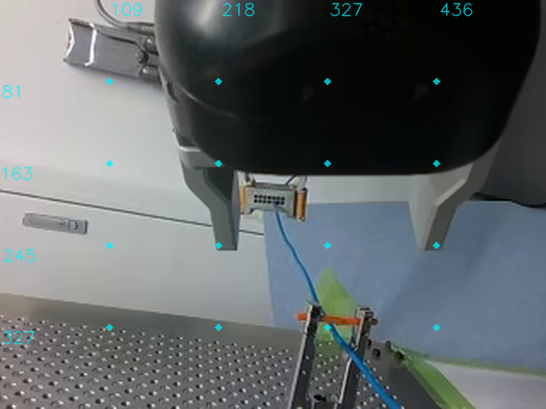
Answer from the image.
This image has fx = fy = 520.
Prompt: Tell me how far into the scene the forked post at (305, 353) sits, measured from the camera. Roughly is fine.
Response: 22 cm

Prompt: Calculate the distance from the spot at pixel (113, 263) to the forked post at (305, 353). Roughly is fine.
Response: 87 cm

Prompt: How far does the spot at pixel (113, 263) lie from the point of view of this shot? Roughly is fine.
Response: 103 cm

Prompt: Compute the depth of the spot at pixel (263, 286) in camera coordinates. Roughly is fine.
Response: 105 cm

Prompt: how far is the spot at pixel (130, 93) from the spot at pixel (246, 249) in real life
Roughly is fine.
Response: 49 cm

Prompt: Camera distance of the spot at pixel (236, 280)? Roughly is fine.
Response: 105 cm

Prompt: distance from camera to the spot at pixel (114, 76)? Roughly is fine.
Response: 124 cm

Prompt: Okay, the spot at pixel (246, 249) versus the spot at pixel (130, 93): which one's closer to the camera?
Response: the spot at pixel (246, 249)

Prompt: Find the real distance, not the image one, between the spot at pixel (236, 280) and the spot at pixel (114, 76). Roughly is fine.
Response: 57 cm

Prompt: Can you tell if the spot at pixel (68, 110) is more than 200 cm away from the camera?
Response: no

